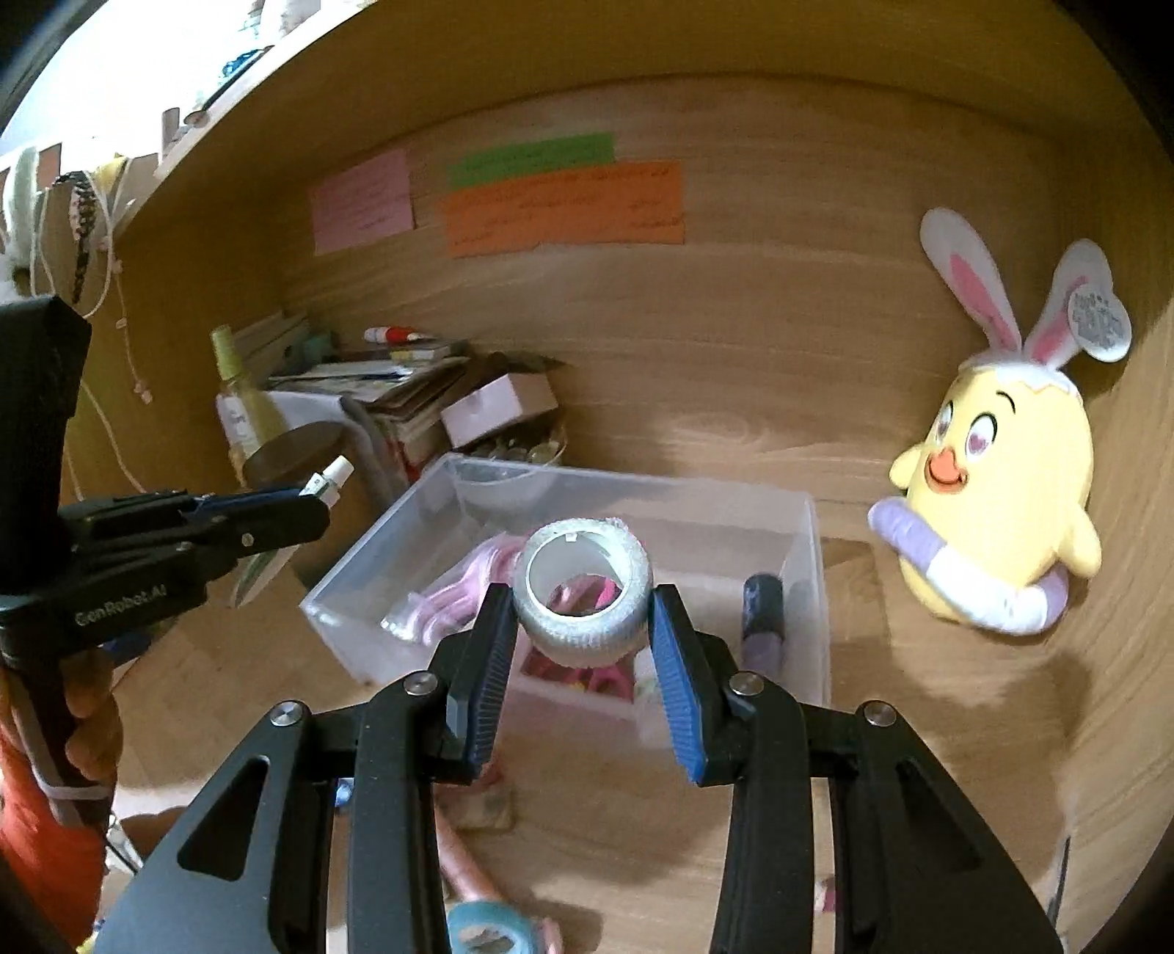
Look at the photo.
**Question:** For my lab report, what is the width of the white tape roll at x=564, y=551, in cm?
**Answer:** About 3.6 cm.

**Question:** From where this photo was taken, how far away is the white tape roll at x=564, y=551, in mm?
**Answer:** I'd estimate 126 mm.

